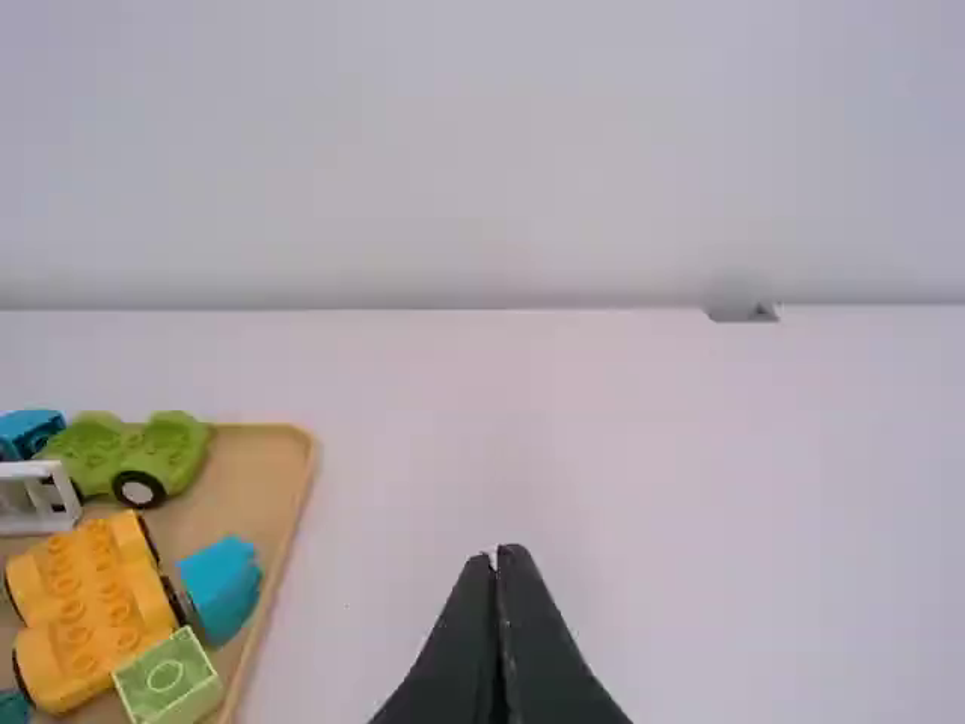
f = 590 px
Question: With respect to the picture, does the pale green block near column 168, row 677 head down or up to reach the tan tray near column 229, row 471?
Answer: up

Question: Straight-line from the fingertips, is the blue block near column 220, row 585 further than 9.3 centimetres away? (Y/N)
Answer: Y

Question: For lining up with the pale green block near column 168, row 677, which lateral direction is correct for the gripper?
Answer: left

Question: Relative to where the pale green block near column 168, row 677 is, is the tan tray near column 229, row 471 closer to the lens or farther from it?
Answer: farther

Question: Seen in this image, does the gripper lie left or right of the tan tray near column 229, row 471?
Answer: right

